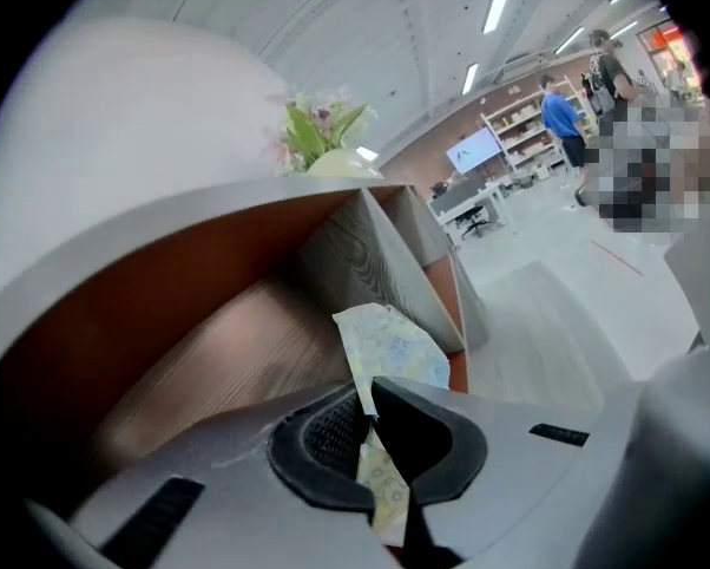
What distance is the surface at (311, 335) from the camera at in centimetres?
=> Roughly 19.7 centimetres.
Which is further off, the surface at (482, 249) or the surface at (519, 290)?
=> The surface at (482, 249).
Guess how far the surface at (355, 281) is from the lens. Give it in centimetres.
=> Roughly 18.6 centimetres.
So how far away from us is the surface at (320, 227) in this picture in centimetres?
=> Roughly 16.7 centimetres.
Let me check the distance from the surface at (263, 392) to the surface at (519, 290). Give it in centimetres.
=> Roughly 83.6 centimetres.
